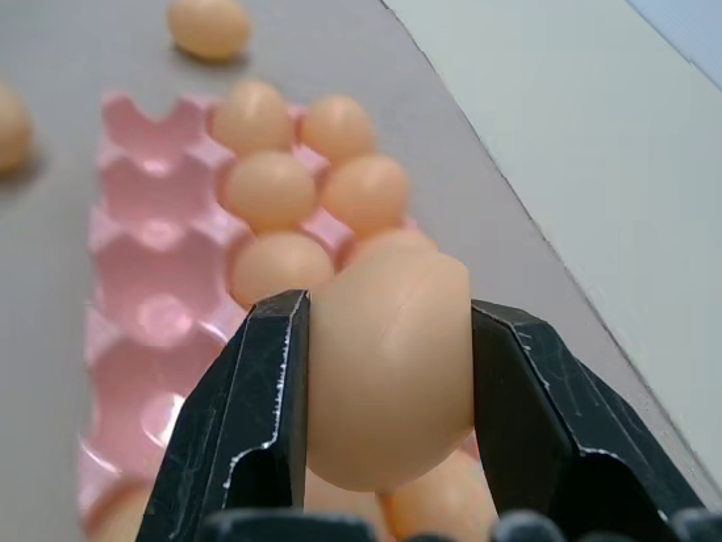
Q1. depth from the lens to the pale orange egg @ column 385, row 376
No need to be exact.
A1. Roughly 8 cm from the viewpoint.

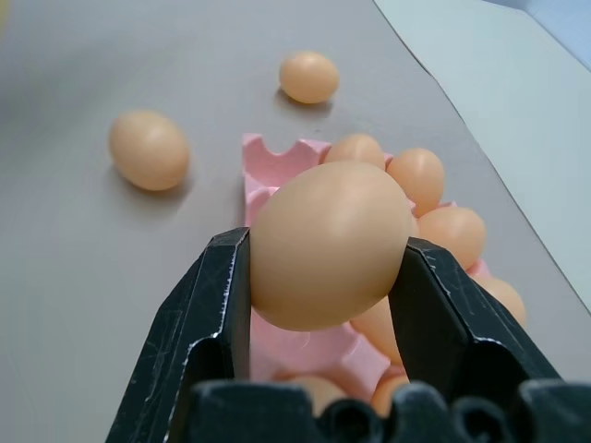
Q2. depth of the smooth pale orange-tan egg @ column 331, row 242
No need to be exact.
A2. Roughly 8 cm from the viewpoint.

